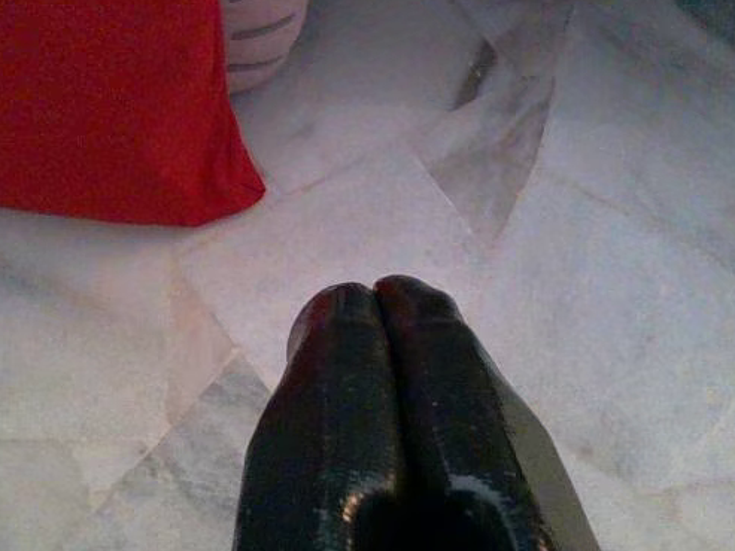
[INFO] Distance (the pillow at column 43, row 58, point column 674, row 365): 71.7 cm
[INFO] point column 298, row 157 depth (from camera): 69.9 cm
